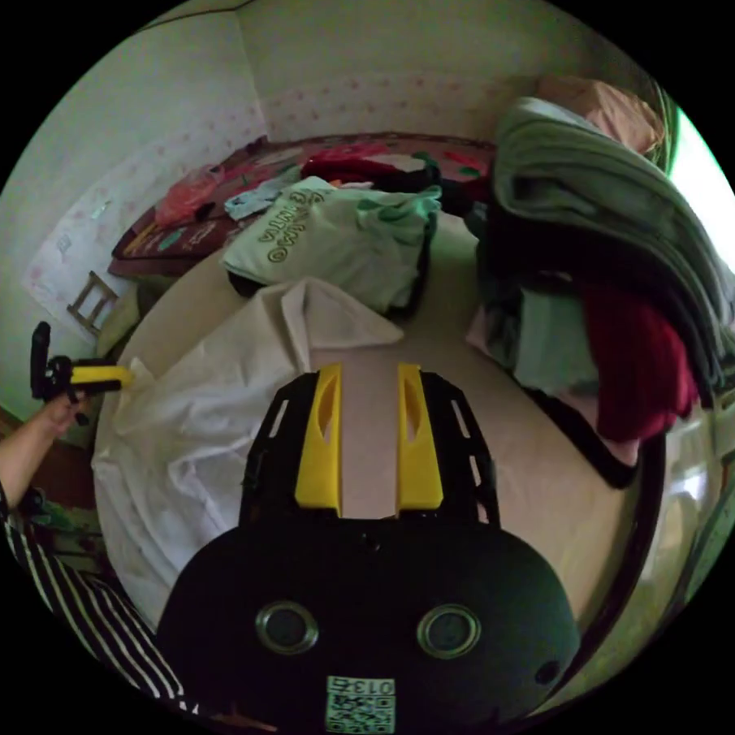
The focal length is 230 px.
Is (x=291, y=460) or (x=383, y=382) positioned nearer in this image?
(x=291, y=460)

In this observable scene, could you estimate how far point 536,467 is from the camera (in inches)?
7.40

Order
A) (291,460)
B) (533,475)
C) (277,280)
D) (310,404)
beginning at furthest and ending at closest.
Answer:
(277,280) → (533,475) → (310,404) → (291,460)

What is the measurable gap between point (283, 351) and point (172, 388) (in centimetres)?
20.1

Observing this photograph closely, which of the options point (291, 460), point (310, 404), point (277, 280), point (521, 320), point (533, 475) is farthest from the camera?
point (277, 280)

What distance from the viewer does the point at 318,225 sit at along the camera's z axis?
0.906 ft

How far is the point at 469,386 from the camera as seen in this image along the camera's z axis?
0.236m

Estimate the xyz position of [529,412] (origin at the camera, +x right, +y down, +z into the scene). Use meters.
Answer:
(0.181, 0.051, 0.214)

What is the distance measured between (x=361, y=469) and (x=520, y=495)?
16.8 centimetres

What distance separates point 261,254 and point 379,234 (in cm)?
15.9

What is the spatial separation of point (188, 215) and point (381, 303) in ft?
3.865

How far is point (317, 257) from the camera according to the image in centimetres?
26.1

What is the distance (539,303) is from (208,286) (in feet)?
1.622

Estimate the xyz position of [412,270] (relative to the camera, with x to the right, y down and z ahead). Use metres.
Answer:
(0.049, -0.104, 0.230)

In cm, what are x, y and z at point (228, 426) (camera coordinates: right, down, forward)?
(-16.6, 7.1, 23.7)

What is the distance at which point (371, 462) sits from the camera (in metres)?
0.211

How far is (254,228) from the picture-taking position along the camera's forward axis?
10.69 inches

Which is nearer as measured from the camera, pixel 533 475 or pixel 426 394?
pixel 426 394

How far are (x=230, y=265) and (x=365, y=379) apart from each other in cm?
23.7

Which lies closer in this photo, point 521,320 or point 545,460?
point 521,320

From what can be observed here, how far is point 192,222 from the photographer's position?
674 mm

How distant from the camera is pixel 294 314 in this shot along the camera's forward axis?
232 millimetres

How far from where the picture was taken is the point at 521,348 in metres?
0.150
